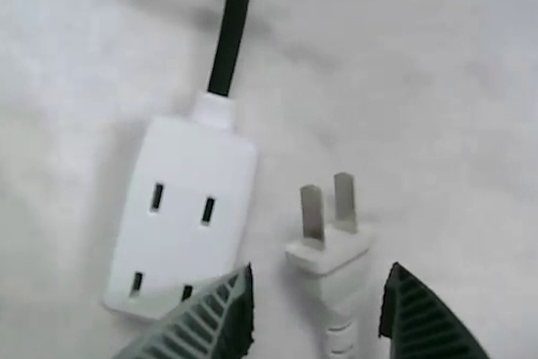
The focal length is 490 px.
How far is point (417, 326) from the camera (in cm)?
10.4
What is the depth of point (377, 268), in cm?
14.0
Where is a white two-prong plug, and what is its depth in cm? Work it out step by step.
Position in the image: (330, 255)
Endpoints: (297, 268), (367, 276)
Size in the image = √((367 - 297)² + (276 - 268)²) = 70 px
True size ≈ 2.0 cm
Distance from the camera = focal length · true size / size in the image = 490 · 2.0 / 70 = 14.0 cm
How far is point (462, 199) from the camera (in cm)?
13.6
